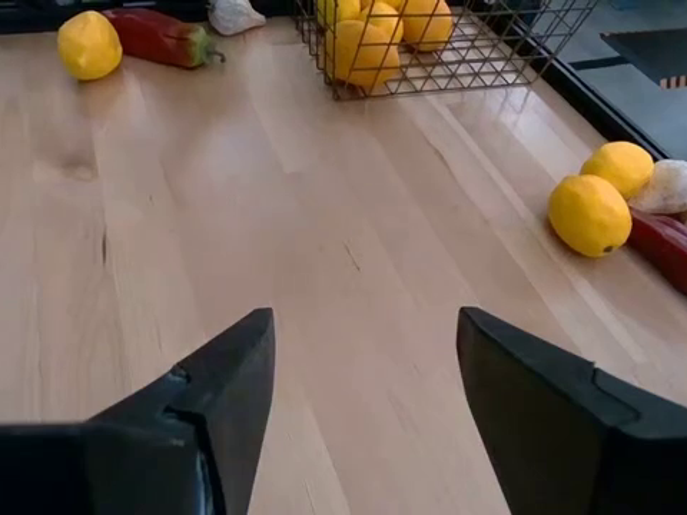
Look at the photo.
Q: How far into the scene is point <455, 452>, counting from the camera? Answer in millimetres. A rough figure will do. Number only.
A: 268
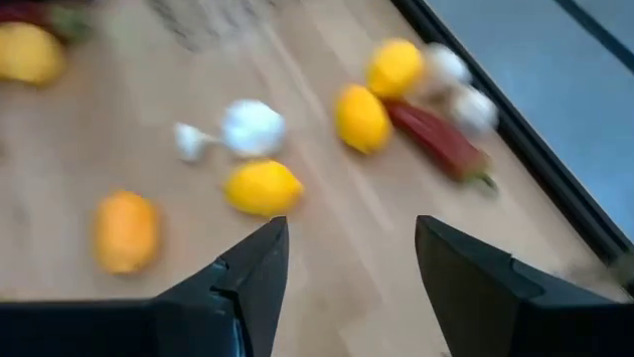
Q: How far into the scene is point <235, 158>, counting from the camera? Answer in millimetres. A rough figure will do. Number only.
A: 348
